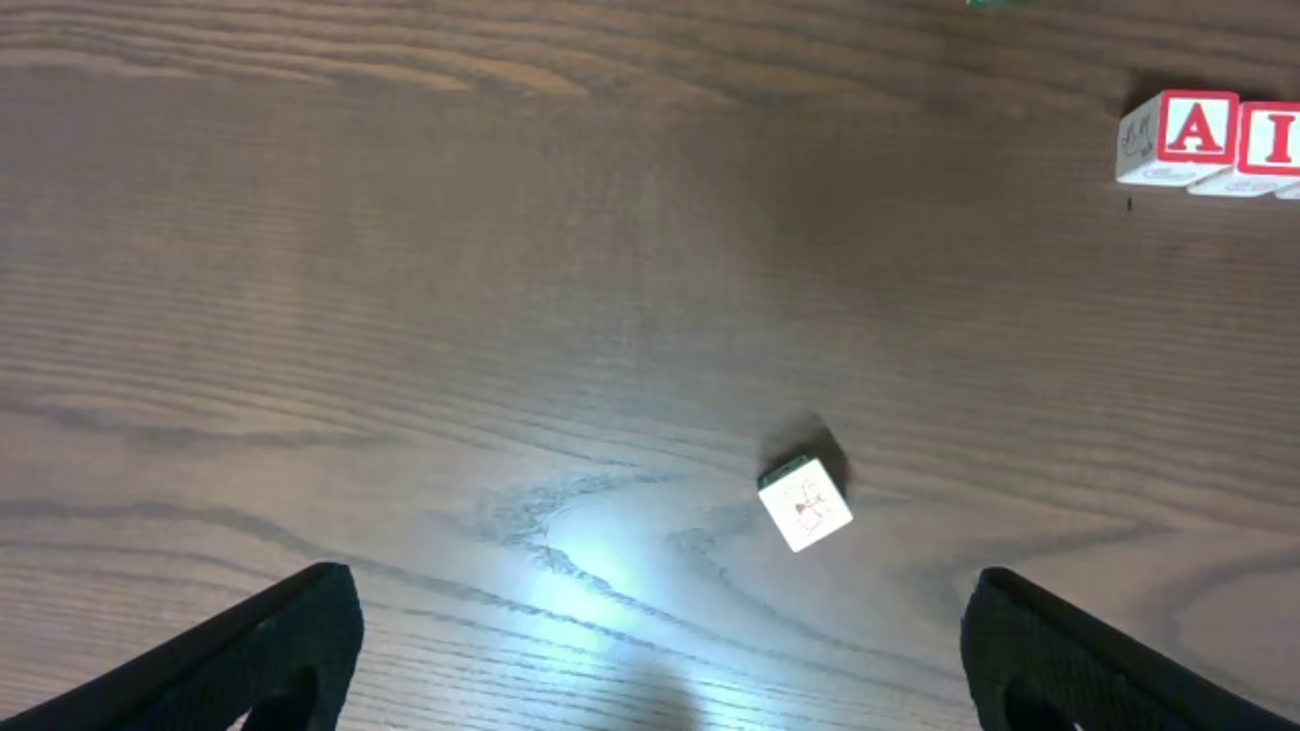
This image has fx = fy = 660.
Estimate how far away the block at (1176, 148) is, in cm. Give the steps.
Real span ≈ 3.9 cm
Opposite edges: (1175, 186), (1179, 93)
Span in pixels = sqrt((1179 - 1175)^2 + (186 - 93)^2) = 93 px
Distance = focal length * real span / span in pixels = 660 * 3.9 / 93 = 27.7 cm
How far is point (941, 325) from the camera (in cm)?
30.7
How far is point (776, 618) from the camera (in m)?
0.32
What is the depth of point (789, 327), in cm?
31.5
